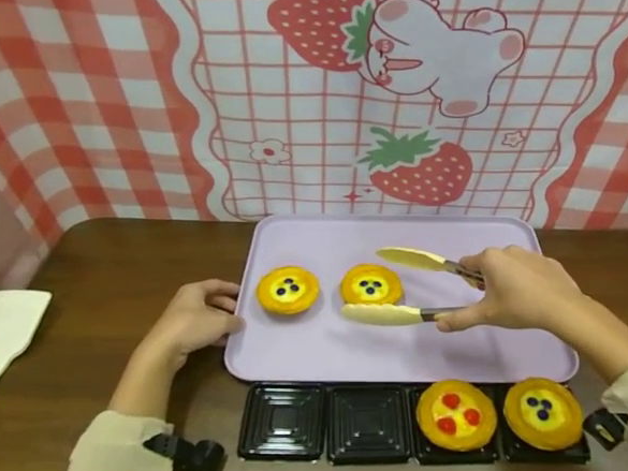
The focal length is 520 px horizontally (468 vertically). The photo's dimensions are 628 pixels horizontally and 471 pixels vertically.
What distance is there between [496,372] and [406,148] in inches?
11.57

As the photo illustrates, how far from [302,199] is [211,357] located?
0.250m

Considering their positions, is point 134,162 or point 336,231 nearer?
point 134,162

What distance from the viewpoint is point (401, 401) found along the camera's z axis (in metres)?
0.538

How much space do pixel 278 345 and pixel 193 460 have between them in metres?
0.153

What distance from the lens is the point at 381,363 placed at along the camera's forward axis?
56.8cm

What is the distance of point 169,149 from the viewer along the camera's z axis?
24.95 inches

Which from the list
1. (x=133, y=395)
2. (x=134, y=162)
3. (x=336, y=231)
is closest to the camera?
(x=133, y=395)

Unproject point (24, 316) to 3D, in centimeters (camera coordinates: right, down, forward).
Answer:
(-30.8, 9.4, 60.2)

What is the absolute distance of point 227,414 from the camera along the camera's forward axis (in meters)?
0.537

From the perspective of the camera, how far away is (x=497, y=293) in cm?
45.6

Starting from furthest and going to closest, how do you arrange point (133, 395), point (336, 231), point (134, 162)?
point (336, 231)
point (134, 162)
point (133, 395)

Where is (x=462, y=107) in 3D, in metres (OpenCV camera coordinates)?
(0.163, -0.156, 0.544)

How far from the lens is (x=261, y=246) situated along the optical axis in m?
0.703

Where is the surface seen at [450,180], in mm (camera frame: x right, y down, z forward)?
(175, -79, 646)

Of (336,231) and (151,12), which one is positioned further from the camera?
(336,231)

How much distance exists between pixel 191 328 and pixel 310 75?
12.05 inches

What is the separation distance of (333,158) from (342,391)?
29.4 cm

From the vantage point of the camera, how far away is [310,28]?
48.5 cm

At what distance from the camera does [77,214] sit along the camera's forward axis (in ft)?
2.426

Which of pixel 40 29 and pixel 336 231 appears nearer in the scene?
pixel 40 29

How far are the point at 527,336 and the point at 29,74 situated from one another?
2.040 feet

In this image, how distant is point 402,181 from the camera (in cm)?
65.4
